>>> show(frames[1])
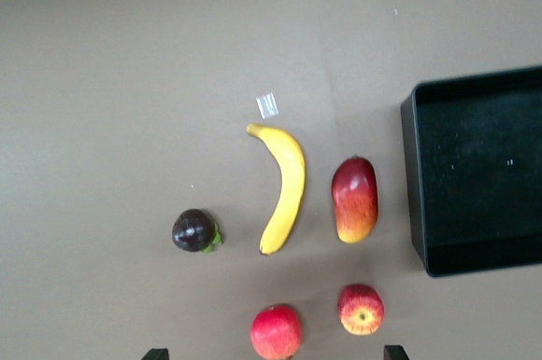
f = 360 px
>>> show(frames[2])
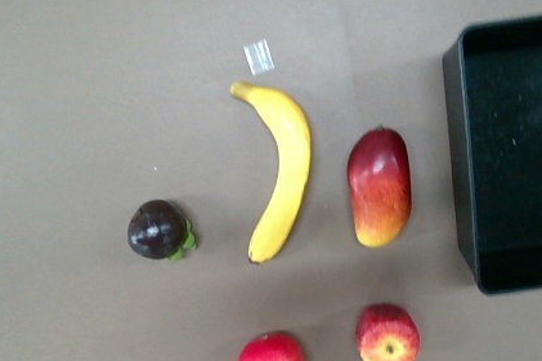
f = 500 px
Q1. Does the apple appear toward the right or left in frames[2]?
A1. right

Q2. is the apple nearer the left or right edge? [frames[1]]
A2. right

